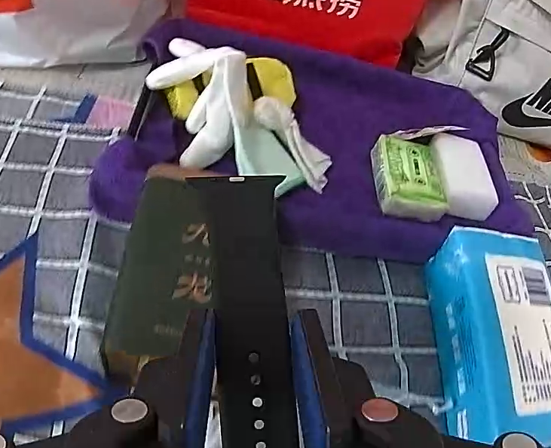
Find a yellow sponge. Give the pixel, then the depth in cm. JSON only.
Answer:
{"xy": [270, 80], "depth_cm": 38.6}

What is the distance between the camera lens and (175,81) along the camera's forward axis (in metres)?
0.345

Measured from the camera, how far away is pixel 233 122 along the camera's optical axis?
31.8cm

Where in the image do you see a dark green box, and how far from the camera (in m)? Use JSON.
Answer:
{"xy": [169, 270], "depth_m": 0.230}

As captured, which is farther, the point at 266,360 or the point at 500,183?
the point at 500,183

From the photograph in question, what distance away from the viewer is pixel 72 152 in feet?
1.086

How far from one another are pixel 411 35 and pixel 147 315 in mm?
408

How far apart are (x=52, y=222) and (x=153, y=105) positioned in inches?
4.99

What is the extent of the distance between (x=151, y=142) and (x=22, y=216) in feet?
0.363

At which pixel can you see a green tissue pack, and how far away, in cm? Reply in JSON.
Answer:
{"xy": [410, 170], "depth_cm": 37.5}

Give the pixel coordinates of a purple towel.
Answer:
(380, 125)

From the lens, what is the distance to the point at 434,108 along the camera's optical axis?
1.507 ft

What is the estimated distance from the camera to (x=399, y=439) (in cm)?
7.4

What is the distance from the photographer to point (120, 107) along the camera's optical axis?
375mm

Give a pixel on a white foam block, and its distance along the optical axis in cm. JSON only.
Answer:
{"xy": [466, 182], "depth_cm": 38.1}

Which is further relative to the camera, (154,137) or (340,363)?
(154,137)

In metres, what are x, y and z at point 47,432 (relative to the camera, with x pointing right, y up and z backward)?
(-0.124, -0.117, -0.216)

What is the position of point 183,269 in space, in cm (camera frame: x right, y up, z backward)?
(-4.7, -2.3, -23.3)

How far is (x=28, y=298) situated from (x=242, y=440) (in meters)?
0.204

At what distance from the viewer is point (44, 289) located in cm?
26.3

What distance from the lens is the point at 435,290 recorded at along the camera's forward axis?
329 mm

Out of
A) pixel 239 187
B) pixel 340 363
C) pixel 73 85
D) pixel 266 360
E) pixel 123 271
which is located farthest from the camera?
pixel 73 85

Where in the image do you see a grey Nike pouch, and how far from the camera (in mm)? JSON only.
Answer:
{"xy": [538, 80], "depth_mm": 441}
